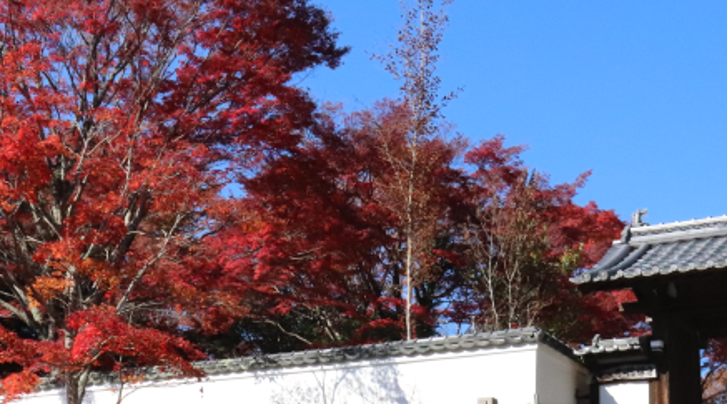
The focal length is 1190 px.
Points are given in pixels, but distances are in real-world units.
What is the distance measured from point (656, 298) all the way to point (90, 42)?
9798 mm

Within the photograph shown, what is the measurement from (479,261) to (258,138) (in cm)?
533

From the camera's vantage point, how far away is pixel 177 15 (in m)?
19.0

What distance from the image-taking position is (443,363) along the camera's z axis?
18.3 metres

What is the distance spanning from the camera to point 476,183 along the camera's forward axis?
80.0 feet

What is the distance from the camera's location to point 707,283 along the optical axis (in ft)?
58.5

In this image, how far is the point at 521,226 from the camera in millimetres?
22005

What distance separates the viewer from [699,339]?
19335mm

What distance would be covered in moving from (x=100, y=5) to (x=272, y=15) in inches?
109

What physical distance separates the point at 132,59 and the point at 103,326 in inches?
202

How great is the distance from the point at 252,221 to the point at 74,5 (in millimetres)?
4474

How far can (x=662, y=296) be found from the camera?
59.4ft

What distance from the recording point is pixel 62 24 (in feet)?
62.3

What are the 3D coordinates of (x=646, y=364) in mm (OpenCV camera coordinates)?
(4399, 2535, 18334)

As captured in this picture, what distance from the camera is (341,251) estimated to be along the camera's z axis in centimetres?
2217

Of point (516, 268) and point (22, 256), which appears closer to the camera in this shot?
point (22, 256)

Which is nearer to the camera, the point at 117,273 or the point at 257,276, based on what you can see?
the point at 117,273

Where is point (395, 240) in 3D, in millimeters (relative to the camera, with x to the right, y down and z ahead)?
(621, 752, 23249)

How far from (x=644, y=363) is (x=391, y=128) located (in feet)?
24.4

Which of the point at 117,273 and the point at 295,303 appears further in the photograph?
the point at 295,303

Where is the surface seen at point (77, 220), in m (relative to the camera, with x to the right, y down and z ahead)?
(-4.44, 0.29, 18.44)
